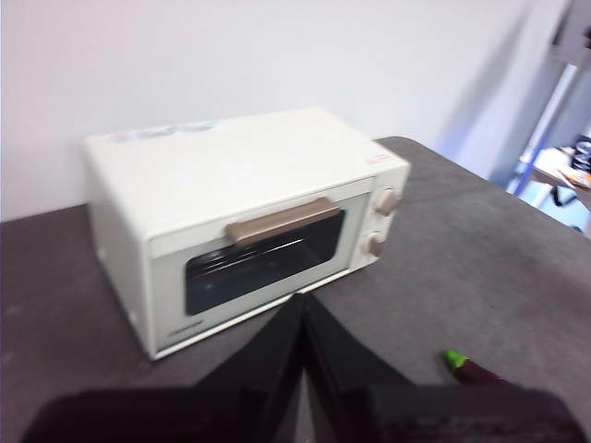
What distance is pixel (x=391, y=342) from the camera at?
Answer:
22.6 in
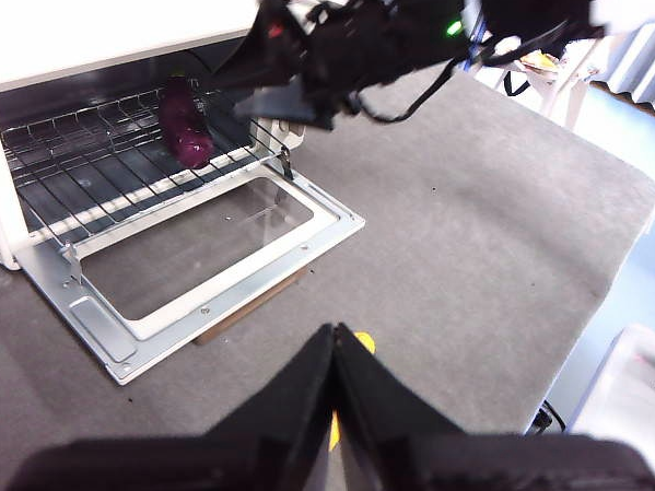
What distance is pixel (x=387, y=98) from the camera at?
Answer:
33.2 in
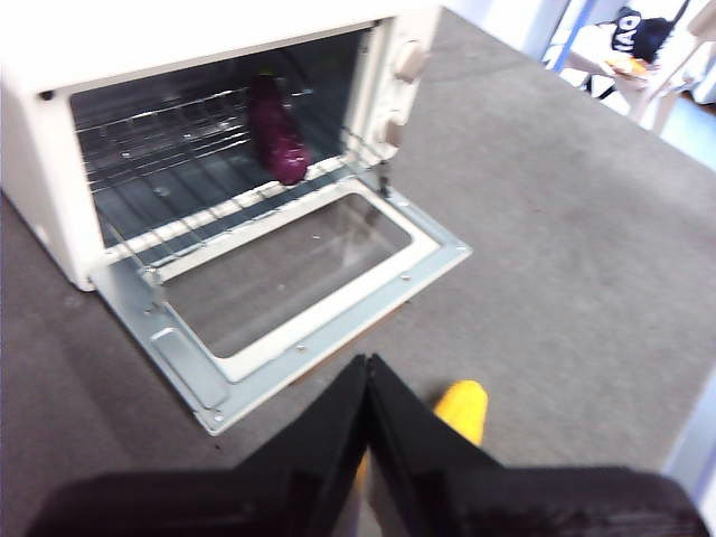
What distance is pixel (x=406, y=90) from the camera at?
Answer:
20.3 in
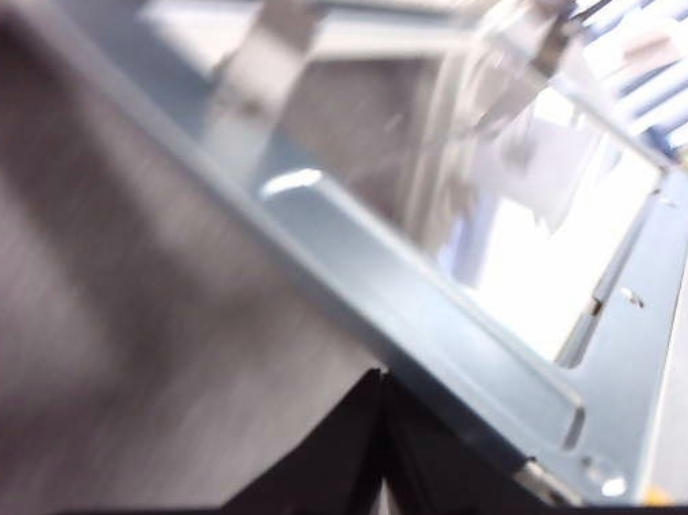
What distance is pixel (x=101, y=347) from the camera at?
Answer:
6.7 in
